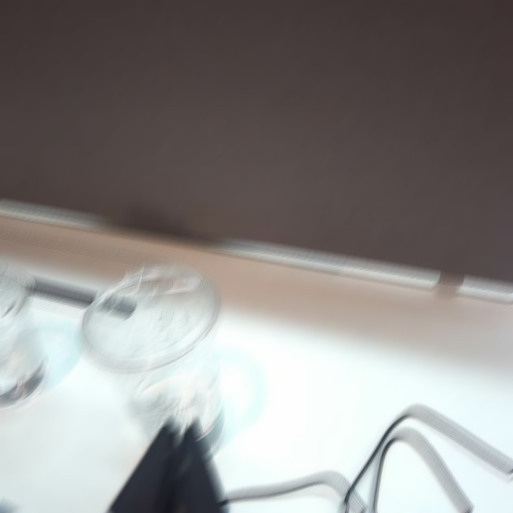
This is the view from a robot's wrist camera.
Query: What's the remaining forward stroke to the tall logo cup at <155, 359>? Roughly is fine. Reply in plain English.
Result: Measured along the approach axis, the fingertips are short of the tall logo cup at <155, 359> by 161 mm.
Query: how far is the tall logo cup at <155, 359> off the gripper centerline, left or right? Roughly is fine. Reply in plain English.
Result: The lateral move that lines the hand up with the tall logo cup at <155, 359> is 40 mm left.
